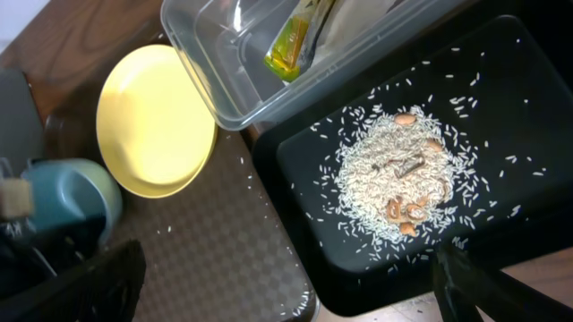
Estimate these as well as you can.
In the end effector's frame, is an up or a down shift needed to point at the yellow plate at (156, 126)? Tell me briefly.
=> You'd move down.
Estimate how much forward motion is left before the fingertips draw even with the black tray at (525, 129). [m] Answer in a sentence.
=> The gripper's remaining advance to be level with the black tray is 0.155 m.
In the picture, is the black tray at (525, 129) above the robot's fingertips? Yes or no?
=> Yes.
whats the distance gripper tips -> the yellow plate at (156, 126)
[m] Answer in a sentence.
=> The distance from the fingertips to the yellow plate is 0.330 m.
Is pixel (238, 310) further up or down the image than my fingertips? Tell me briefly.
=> In the image, pixel (238, 310) appears further down.
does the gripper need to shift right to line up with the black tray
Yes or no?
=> yes
